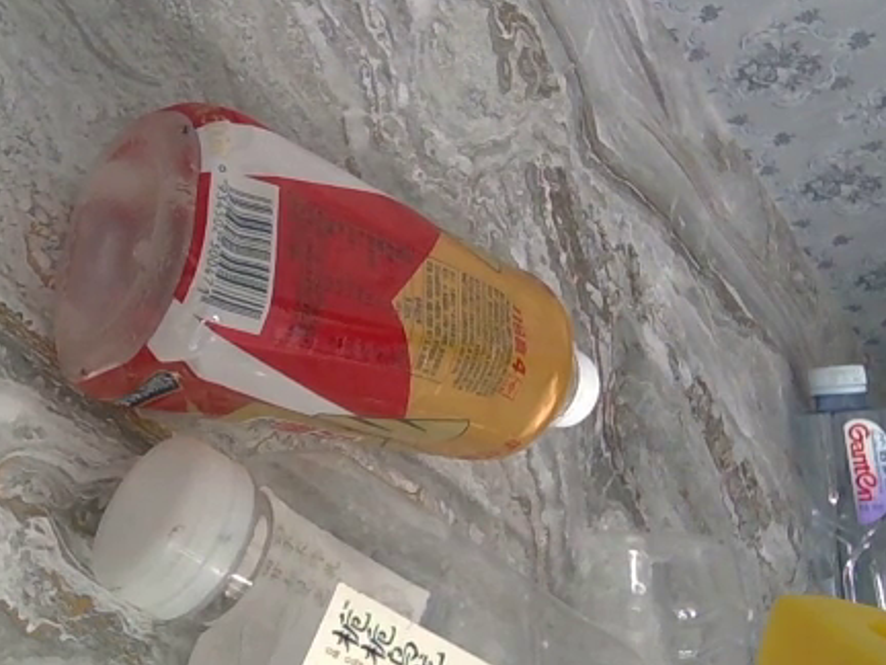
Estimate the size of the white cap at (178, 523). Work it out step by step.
Actual span ≈ 3.9 cm
Endpoints: (132, 605), (220, 451)
Apparent span = √((220 - 132)² + (605 - 451)²) = 177 px
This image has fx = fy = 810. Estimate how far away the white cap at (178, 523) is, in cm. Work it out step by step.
Depth = focal length × actual span / apparent span = 810 × 3.9 / 177 = 17.8 cm
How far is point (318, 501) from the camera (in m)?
0.249
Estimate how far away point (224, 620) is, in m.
0.188
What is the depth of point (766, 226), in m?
0.546
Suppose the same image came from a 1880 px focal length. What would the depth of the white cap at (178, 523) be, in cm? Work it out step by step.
Depth = focal length × actual span / apparent span = 1880 × 3.9 / 177 = 41.4 cm
